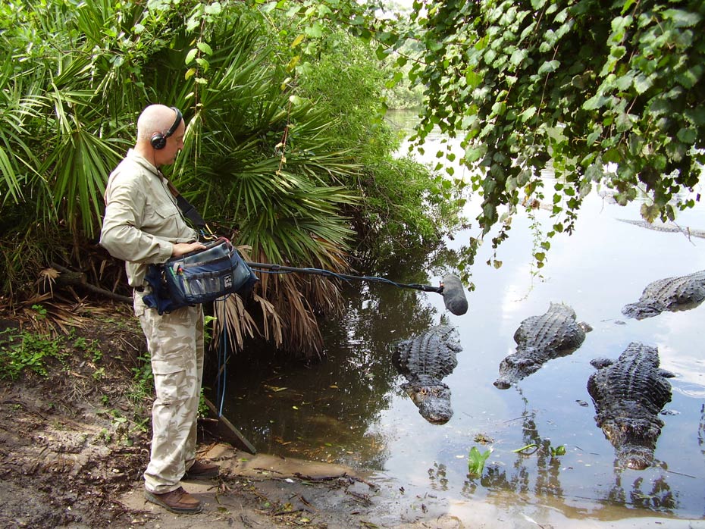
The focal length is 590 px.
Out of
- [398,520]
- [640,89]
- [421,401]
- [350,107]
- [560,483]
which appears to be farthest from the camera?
[350,107]

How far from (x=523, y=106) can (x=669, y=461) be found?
3439 millimetres

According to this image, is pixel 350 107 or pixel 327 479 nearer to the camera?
pixel 327 479

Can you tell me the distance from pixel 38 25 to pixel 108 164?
125 cm

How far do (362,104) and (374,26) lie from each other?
13.9ft

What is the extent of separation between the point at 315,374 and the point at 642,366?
3115mm

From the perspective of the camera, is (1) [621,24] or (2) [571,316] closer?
(1) [621,24]

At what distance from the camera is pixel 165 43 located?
4.05 metres

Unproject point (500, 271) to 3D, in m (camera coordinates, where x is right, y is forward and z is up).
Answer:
(2.33, 9.26, -0.11)

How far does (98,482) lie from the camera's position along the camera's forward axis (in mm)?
3098

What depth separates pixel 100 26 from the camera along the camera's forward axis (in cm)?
405

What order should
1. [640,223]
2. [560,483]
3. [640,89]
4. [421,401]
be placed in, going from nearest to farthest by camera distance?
[640,89], [560,483], [421,401], [640,223]

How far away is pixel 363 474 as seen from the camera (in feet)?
13.2

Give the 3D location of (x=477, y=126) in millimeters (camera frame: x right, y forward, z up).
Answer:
(501, 2371, 556)

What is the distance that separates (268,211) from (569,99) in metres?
3.06

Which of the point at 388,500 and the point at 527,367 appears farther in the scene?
the point at 527,367

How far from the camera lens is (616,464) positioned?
14.5 ft

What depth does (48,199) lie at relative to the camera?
13.7ft

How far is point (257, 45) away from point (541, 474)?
4.57 m

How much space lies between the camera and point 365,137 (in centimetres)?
732

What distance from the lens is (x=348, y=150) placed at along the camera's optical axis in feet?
18.4

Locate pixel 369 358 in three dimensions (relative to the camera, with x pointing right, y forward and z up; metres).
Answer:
(0.18, 6.28, -1.00)

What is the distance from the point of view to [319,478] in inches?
146
